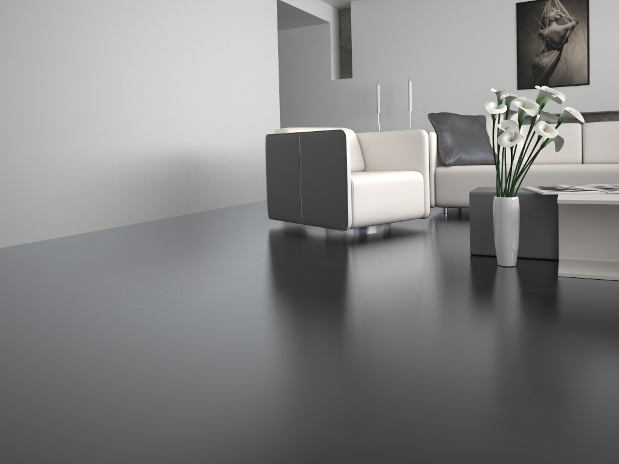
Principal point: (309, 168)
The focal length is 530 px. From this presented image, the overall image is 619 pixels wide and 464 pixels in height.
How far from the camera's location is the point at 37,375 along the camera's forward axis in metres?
1.33

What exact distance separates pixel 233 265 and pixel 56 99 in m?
1.90

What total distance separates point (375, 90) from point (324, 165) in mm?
3922

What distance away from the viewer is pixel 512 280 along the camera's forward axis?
6.98ft

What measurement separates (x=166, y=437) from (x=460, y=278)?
1472 millimetres

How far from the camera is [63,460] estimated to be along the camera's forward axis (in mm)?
957

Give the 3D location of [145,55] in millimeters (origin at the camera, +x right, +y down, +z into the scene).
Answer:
(-1310, -905, 4264)

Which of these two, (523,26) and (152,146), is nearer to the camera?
(152,146)

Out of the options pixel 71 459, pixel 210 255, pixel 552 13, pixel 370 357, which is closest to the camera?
pixel 71 459

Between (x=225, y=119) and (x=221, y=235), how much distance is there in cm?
195

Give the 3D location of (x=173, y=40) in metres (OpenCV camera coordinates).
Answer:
(-1.16, -1.09, 4.54)

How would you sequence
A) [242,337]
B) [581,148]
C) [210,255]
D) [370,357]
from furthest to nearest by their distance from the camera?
[581,148]
[210,255]
[242,337]
[370,357]

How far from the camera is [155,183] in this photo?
434 cm

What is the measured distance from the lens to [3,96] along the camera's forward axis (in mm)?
3227

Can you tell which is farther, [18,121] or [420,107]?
[420,107]

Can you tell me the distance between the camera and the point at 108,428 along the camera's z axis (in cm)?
107

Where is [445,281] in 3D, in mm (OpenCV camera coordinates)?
(547, 457, 2136)

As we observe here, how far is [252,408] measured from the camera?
1.13 metres

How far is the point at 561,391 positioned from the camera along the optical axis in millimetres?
1172

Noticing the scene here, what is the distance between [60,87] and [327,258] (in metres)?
2.22

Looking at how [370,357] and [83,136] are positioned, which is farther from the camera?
[83,136]

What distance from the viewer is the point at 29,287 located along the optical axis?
87.7 inches

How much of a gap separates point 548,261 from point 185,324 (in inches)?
66.3
